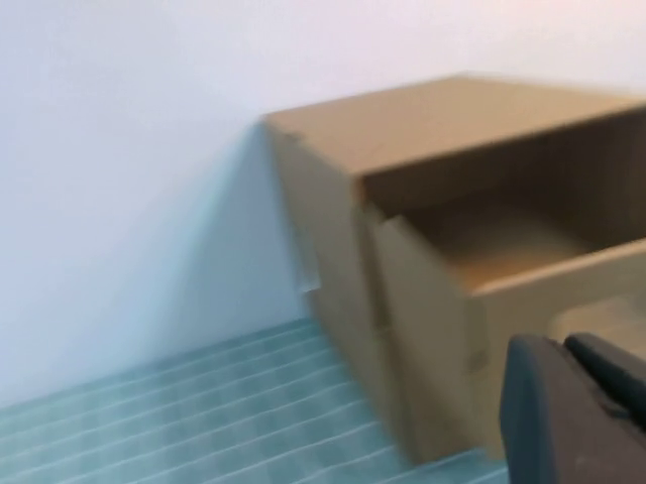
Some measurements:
Need to know the nearer one: the spot @ column 444, row 117 or the white wall @ column 120, row 151. Answer in a sentence.
=> From the camera's viewpoint, the closer of the spot @ column 444, row 117 and the white wall @ column 120, row 151 is the spot @ column 444, row 117.
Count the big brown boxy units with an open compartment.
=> Just one.
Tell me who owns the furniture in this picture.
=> Can't tell from the photo.
Camera-to-point at column 512, row 255 range? Roughly is fine. Answer in a sentence.
=> In camera coordinates, the point at column 512, row 255 has a depth of 554 mm.
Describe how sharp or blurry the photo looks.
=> The photo is blurry, with soft edges throughout.
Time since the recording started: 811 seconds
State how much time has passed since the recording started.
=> 811 seconds have passed since the recording started.
